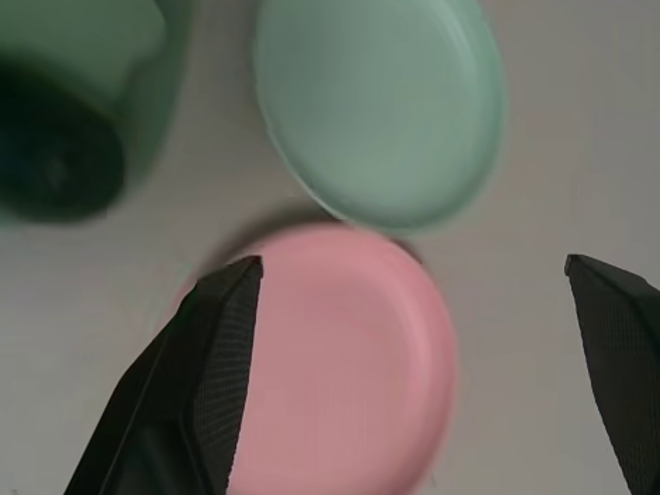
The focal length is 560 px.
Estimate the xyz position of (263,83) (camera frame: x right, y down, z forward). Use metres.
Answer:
(-0.037, -0.093, 0.316)

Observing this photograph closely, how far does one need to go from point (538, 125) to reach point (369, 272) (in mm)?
189

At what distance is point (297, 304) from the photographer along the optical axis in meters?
0.337

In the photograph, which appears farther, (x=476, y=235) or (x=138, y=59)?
(x=476, y=235)

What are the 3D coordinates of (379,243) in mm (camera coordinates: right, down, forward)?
(32, -2, 356)

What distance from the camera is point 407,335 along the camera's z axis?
374 mm

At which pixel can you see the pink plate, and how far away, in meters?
[337,383], 0.356 meters

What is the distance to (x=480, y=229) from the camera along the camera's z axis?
403 millimetres

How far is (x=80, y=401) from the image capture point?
286 mm

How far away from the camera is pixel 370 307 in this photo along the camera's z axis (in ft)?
1.187

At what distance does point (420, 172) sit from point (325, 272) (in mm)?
94

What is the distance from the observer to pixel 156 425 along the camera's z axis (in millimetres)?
81

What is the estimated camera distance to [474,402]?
16.26 inches

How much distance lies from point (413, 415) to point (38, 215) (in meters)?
0.259

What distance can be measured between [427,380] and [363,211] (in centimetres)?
12.8

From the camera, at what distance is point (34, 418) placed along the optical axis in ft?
0.908
